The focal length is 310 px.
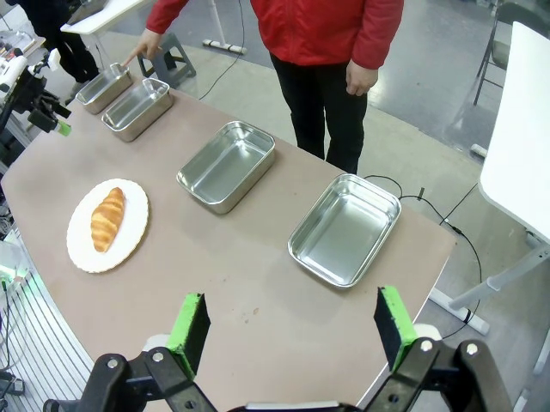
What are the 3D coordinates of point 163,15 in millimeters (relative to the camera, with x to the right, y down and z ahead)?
(-315, -555, 712)

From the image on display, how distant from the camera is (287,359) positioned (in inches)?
17.72

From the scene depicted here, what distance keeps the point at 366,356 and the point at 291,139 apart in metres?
1.573

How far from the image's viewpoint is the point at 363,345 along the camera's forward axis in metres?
0.445

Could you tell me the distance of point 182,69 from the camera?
220.5 cm

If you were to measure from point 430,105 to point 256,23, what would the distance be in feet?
6.053

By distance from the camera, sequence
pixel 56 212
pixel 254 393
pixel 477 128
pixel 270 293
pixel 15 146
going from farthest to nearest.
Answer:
pixel 15 146
pixel 477 128
pixel 56 212
pixel 270 293
pixel 254 393

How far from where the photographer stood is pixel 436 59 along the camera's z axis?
209.9 cm

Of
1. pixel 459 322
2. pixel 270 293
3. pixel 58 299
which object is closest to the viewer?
pixel 270 293

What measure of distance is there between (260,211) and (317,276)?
0.165 meters

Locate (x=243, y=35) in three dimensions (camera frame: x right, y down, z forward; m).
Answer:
(-0.298, -1.644, 2.565)

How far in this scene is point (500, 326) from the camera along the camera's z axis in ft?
3.713

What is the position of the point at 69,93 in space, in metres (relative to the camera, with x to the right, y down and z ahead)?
(-2.128, -1.227, 2.541)

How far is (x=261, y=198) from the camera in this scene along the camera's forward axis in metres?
0.598

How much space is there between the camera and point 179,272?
544 mm

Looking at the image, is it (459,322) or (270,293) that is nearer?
(270,293)

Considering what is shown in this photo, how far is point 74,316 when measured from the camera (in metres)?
0.522

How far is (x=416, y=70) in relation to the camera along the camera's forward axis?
2049 millimetres

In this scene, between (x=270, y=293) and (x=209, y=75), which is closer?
(x=270, y=293)

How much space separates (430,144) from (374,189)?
1.448 meters

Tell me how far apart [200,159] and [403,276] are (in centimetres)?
44.7

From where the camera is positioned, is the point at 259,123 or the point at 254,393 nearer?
the point at 254,393

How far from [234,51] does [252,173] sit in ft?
7.514
